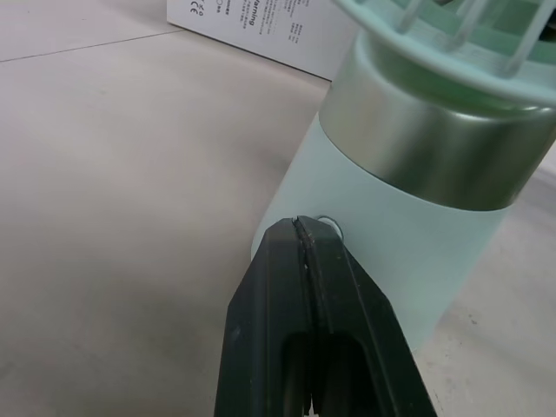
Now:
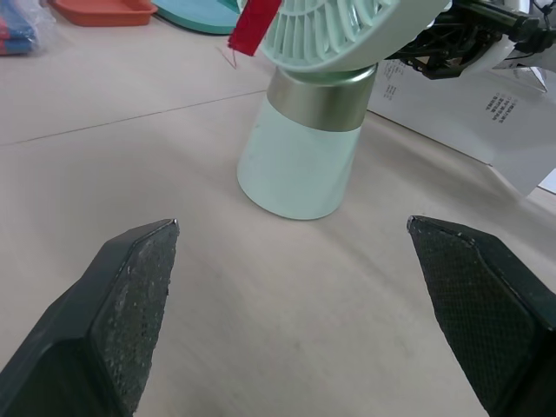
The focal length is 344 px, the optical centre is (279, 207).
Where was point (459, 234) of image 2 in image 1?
on the gripper
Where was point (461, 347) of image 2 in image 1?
on the gripper
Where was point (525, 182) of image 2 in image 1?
hidden
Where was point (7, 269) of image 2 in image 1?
out of view
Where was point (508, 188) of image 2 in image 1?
hidden
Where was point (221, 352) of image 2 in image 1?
out of view
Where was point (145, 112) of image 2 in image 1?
out of view
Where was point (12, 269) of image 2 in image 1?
out of view
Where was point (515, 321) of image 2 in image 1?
on the gripper
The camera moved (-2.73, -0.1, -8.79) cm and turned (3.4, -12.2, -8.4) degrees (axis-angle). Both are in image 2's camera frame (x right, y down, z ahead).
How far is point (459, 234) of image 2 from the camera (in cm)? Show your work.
Match in image 1: it moves with the camera, so can't triangulate
Depth ≈ 7.7 cm
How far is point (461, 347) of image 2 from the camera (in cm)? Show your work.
Match in image 1: it moves with the camera, so can't triangulate
Depth ≈ 7.6 cm
